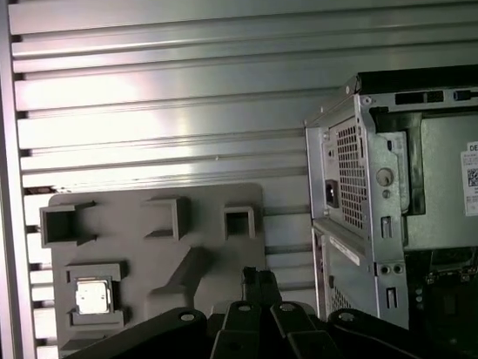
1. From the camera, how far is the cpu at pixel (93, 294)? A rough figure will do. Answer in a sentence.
Seen from the camera, the cpu at pixel (93, 294) lies at a depth of 34 cm.
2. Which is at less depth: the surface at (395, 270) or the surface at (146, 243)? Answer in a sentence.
The nearer to the camera, of the surface at (395, 270) and the surface at (146, 243), is the surface at (395, 270).
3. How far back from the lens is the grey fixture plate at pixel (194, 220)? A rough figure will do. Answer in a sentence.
Looking through the camera, the grey fixture plate at pixel (194, 220) is about 35 cm away.
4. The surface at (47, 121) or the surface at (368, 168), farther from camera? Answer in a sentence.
Between the surface at (47, 121) and the surface at (368, 168), the one lying at greater depth is the surface at (47, 121).
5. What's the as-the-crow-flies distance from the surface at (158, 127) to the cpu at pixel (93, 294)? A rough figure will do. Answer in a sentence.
The distance from the surface at (158, 127) to the cpu at pixel (93, 294) is 18 cm.
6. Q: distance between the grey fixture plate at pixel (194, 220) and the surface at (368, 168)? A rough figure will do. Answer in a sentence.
Taking depth into account, the grey fixture plate at pixel (194, 220) and the surface at (368, 168) are 21 cm apart.
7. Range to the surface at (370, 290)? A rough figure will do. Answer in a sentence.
The distance between the lens and the surface at (370, 290) is 19 cm.
